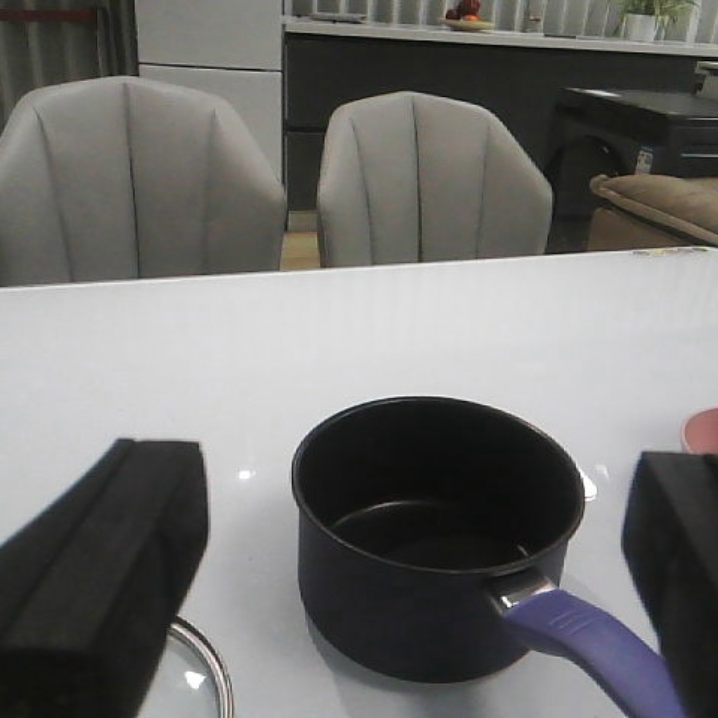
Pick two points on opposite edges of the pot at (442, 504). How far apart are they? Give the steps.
Real size ≈ 15.7 cm
Edge pixels: (473, 678), (516, 418)
Size in the image = sqrt((516 - 473)^2 + (678 - 418)^2) = 264 px
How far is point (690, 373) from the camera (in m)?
0.77
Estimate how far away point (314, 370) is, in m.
0.71
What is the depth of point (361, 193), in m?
1.34
